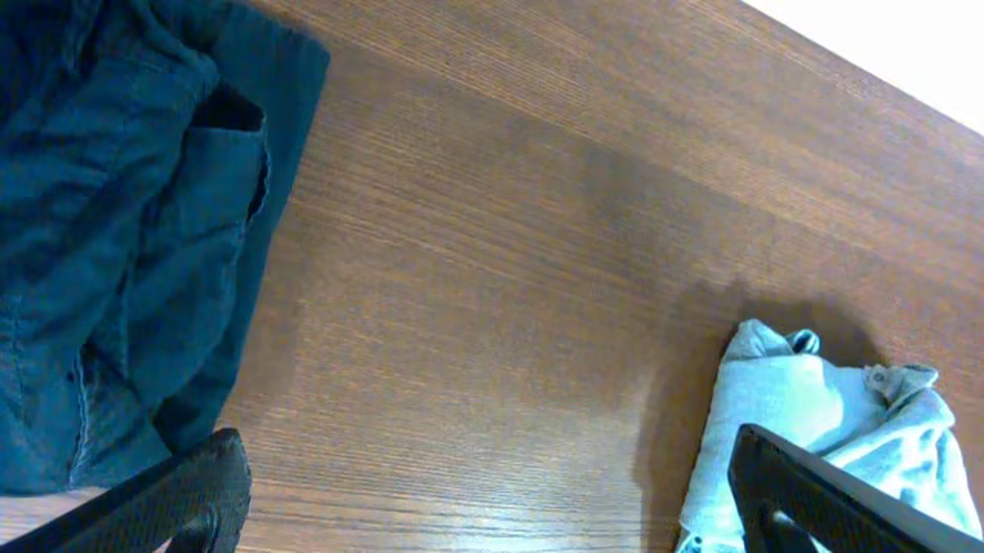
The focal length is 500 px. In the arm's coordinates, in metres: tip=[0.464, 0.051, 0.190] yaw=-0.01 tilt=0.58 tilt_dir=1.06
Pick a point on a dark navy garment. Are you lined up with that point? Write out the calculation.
Dark navy garment: pixel (162, 91)
Going straight down, the gripper lands at: (385, 351)
Offset right in the picture: about -0.091 m
Offset up in the picture: about 0.104 m
Picture right, in the arm's axes = (cos(yaw), sin(yaw)) = (cos(-0.01), sin(-0.01)) = (1.000, -0.010)
Picture up, in the arm's axes = (-sin(yaw), cos(yaw)) = (0.010, 1.000)
Move = offset right * picture right + offset up * picture up = -0.091 * (1.000, -0.010) + 0.104 * (0.010, 1.000) = (-0.090, 0.105) m
New position = tip + move = (0.464, 0.051) + (-0.090, 0.105) = (0.374, 0.156) m
Length of the move = sqrt((-0.090)^2 + 0.105^2) = 0.138 m
Lined up (within 0.02 m)? 0.138 >= 0.02, so no
